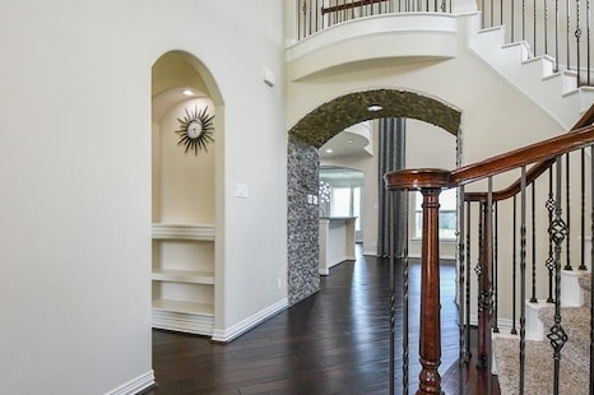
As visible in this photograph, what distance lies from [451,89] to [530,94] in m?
0.63

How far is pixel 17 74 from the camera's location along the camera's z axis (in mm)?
1498

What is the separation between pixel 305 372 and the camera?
2302 millimetres

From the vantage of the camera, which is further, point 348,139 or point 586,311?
point 348,139

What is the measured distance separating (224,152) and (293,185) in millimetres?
1380

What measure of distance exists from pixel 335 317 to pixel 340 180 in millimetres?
9560

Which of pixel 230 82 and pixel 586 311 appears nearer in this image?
pixel 586 311

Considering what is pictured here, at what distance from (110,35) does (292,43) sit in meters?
2.40

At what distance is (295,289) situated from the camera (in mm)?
4085

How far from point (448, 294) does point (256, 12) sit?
12.8 feet

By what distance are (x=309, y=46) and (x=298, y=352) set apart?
2987 mm

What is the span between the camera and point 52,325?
1.58 metres

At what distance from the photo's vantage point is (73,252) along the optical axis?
1.70 meters

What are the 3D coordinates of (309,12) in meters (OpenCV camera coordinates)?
(0.13, -2.15, 4.34)

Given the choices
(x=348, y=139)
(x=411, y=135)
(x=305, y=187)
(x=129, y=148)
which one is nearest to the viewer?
(x=129, y=148)

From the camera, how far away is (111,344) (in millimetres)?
1874

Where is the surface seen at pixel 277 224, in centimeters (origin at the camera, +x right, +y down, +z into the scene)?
(-21, 29, 379)

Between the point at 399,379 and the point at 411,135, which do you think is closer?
the point at 399,379

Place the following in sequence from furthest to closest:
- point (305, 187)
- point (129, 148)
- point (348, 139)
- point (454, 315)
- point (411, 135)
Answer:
1. point (411, 135)
2. point (348, 139)
3. point (305, 187)
4. point (454, 315)
5. point (129, 148)

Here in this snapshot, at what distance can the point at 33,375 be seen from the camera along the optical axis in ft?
4.89

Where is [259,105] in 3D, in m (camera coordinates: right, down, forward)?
(-0.36, -0.87, 3.48)

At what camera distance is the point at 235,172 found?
3046mm

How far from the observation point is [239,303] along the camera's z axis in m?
3.06
